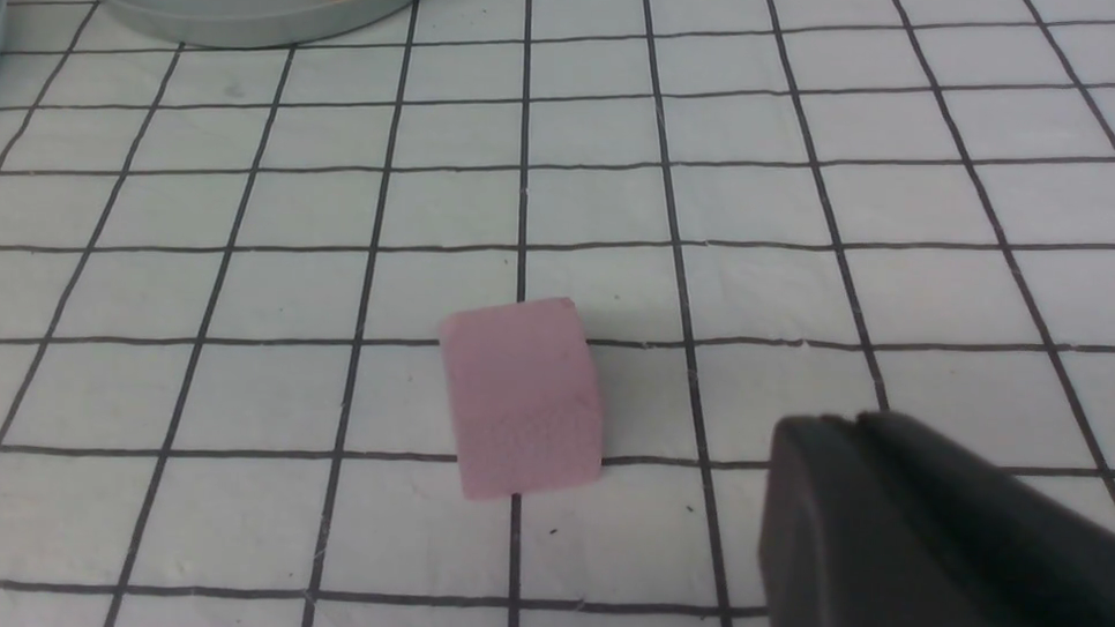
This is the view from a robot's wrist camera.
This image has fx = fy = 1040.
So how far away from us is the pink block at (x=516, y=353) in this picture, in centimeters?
Approximately 25.3 cm.
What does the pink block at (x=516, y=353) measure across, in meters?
0.035 m
